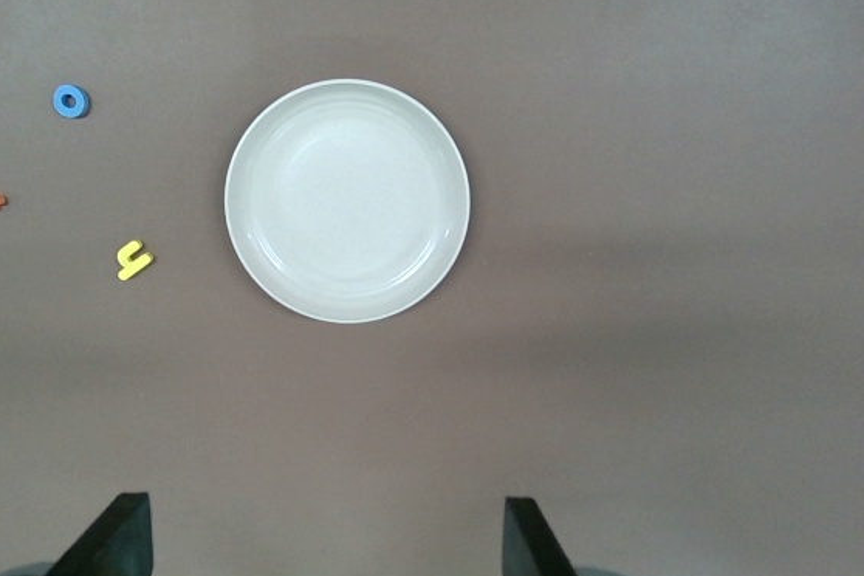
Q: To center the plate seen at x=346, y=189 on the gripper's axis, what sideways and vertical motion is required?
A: Left 0.8 centimeters, up 10.5 centimeters
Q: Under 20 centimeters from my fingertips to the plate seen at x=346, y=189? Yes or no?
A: No
